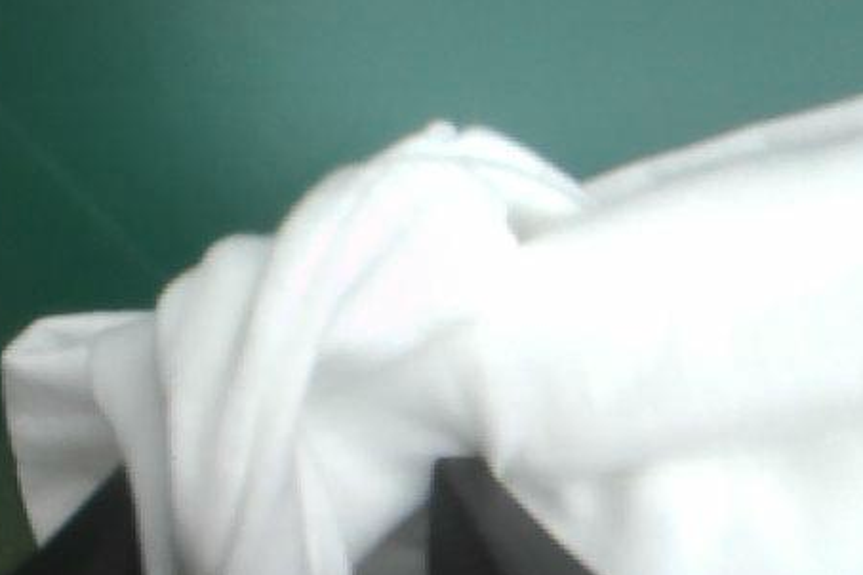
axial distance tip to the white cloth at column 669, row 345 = 0.3 inches
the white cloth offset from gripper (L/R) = 1.8 inches right
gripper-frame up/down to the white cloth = 0.8 inches up
